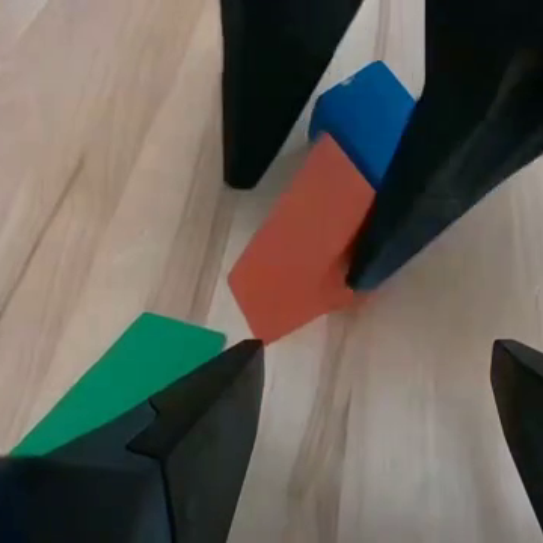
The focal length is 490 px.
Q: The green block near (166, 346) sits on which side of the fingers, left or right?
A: Left.
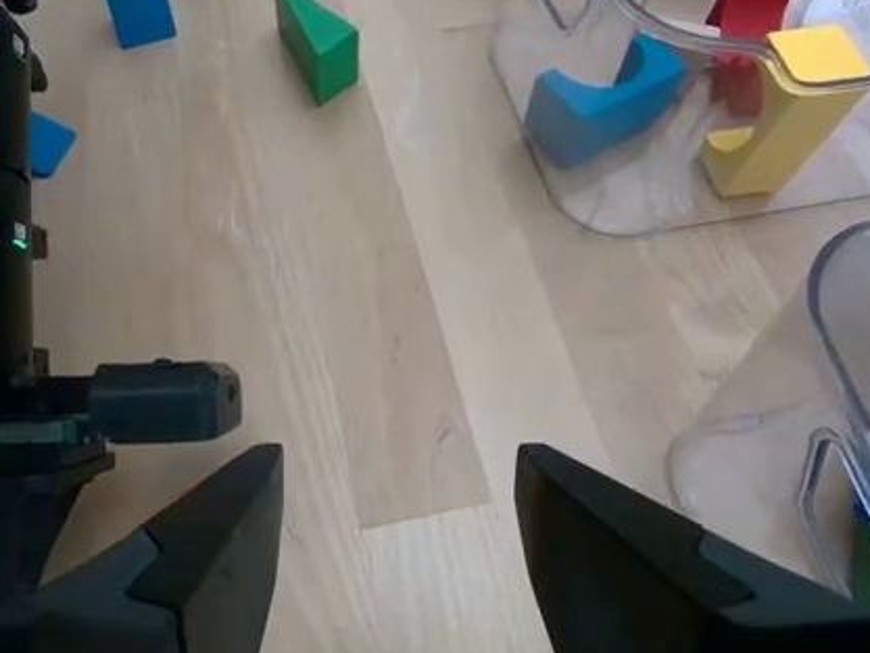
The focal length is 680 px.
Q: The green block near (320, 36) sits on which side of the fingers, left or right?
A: Left.
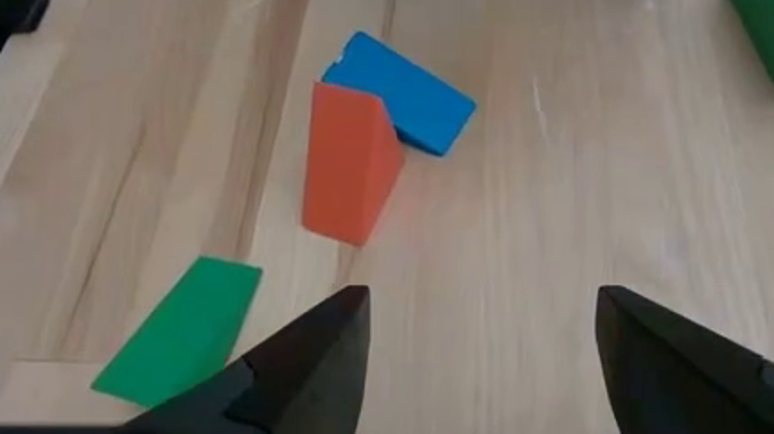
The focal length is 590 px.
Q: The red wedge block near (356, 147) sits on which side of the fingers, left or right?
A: Left.
